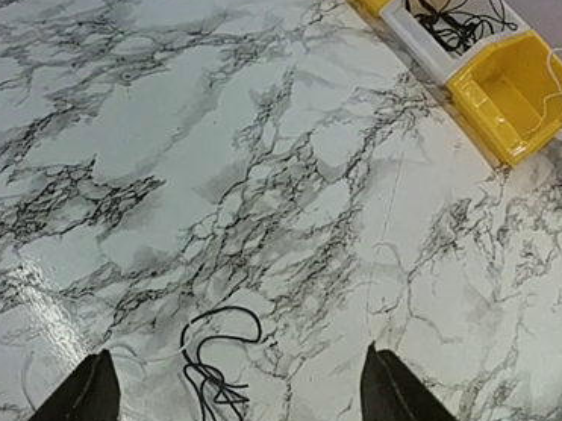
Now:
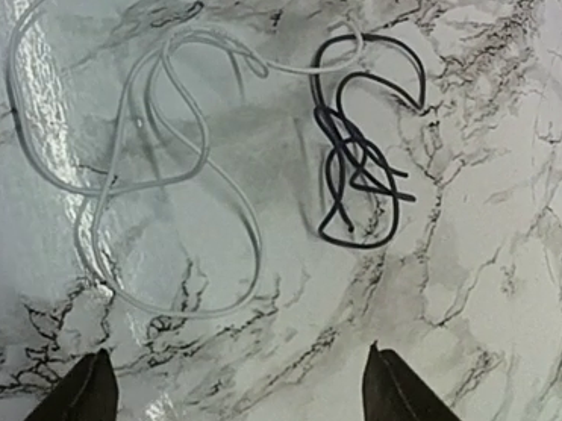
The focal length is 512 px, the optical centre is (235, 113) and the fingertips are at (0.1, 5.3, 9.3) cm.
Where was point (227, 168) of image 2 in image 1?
[147, 410]
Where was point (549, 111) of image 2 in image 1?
[380, 290]
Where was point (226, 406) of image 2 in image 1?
out of view
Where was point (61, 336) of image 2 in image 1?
out of view
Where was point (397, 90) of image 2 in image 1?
[237, 338]
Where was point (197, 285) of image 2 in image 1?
out of view
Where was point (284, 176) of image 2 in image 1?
[179, 405]
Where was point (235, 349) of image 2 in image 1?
out of view
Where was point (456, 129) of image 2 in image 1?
[292, 340]
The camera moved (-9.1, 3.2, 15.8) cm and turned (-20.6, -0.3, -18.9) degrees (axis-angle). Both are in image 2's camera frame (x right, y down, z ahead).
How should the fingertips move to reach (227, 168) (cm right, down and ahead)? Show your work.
In image 1: (147, 410)
Lens distortion: too large to triangulate
Depth by eye ~ 16.7 cm
Right of the camera = (x - centre x) * depth / focal length = (227 - 235) * 16.7 / 512 = -0.3 cm
Down from the camera = (y - centre y) * depth / focal length = (168 - 113) * 16.7 / 512 = 1.8 cm
Offset = (right, down, depth) - fingertips = (-0.3, 1.8, 16.7) - (0.1, 5.3, 9.3) = (-0.4, -3.5, 7.4) cm
Would closing now pinch that exact spot? no
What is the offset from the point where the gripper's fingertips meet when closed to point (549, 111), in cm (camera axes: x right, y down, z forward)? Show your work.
In image 1: (380, 290)
Lens distortion: too large to triangulate
Depth by eye ~ 25.6 cm
Right of the camera ~ 18.0 cm
Down from the camera ~ -0.1 cm
Offset = (right, down, depth) - fingertips = (18.0, -0.1, 25.6) - (0.1, 5.3, 9.3) = (17.9, -5.4, 16.3) cm
Would closing now pinch that exact spot? no
